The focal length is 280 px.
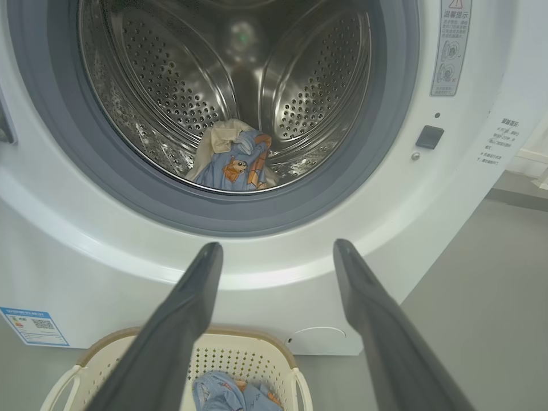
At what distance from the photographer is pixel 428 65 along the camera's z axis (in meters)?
0.23

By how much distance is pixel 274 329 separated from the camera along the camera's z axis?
44.3 cm

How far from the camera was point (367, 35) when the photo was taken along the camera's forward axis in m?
0.23

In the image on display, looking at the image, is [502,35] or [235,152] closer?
[502,35]

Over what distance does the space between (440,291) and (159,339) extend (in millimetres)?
815

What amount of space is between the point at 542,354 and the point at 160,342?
0.91 m

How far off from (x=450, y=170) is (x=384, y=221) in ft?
0.30

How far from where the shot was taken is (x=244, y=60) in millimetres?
516

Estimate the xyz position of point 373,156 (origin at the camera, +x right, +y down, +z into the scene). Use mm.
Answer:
(101, -49, 277)

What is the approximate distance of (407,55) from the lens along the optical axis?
21.9 cm

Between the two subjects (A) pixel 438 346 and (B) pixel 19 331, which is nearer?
(B) pixel 19 331

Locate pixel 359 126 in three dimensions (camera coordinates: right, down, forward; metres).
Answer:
(0.088, -0.080, 0.279)

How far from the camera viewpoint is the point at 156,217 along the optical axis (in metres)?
0.32

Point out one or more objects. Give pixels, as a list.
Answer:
- steel drum [177, 86]

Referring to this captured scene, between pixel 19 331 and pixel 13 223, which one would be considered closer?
pixel 13 223

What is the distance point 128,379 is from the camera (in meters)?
0.06

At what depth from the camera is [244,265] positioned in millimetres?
371

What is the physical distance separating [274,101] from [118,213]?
0.38 metres
